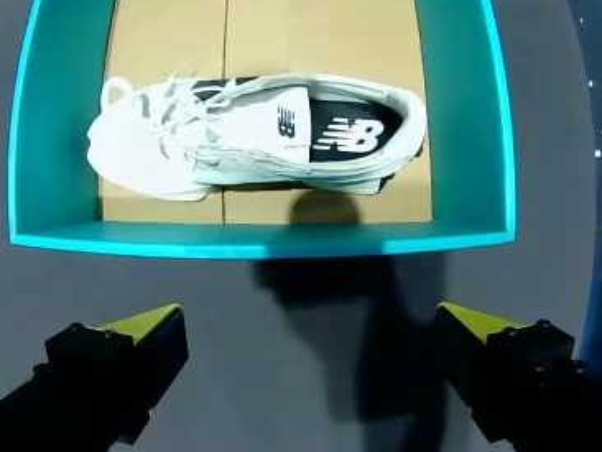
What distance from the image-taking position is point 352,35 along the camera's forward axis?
1.059 feet

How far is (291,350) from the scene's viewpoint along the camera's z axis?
356 mm

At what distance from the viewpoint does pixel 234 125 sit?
0.769ft

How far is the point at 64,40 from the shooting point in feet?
0.774

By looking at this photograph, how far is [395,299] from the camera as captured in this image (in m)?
0.354

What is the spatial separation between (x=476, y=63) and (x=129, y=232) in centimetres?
30.3

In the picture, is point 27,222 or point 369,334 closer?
point 27,222

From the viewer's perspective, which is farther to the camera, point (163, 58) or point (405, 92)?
point (163, 58)

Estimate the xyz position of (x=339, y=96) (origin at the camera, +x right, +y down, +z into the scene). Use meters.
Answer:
(0.031, -0.103, 0.263)

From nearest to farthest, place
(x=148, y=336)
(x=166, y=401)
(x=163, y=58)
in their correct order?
(x=148, y=336) < (x=163, y=58) < (x=166, y=401)

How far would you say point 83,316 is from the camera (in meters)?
0.347

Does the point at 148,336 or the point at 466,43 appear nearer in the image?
the point at 148,336

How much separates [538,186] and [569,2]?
31.8 cm

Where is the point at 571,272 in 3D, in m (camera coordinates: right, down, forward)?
(0.360, 0.074, 0.362)

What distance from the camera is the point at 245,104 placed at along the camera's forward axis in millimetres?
236

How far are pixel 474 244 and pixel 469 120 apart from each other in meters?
0.110

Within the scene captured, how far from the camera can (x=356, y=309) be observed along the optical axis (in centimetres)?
35.4

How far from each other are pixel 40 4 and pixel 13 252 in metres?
0.309

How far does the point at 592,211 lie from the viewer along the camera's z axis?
0.358m

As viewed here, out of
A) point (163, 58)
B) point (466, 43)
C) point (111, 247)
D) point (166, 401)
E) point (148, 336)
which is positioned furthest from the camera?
point (166, 401)

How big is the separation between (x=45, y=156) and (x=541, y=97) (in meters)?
0.545

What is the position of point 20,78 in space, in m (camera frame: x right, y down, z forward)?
(-0.222, -0.107, 0.189)

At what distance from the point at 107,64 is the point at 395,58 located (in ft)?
1.049
